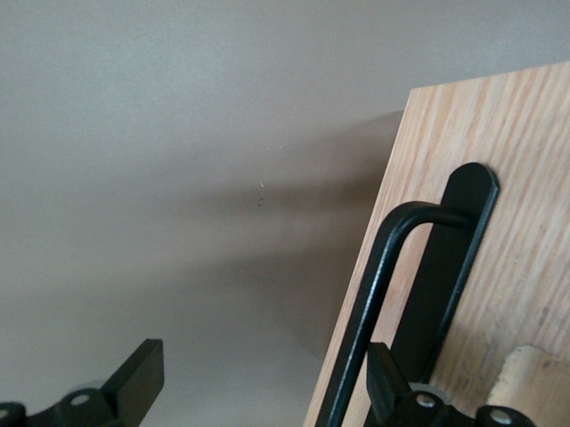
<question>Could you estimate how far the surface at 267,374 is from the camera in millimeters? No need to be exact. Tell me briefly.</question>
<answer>447 mm.</answer>
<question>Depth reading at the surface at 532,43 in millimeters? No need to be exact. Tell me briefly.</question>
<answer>Approximately 394 mm.</answer>
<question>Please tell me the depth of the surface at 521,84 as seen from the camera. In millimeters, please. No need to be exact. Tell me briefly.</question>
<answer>Maybe 149 mm.</answer>
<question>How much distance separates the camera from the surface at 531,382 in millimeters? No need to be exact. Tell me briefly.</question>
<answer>I'd estimate 116 mm.</answer>
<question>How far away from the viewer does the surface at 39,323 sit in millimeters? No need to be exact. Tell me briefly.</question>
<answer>I'd estimate 376 mm.</answer>
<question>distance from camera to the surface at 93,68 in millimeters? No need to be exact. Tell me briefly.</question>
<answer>Approximately 323 mm.</answer>
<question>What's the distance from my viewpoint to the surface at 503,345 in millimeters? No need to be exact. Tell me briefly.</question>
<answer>It's roughly 132 mm from the lens.</answer>
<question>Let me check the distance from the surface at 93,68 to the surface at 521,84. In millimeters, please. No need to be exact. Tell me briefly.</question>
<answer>Close to 344 mm.</answer>
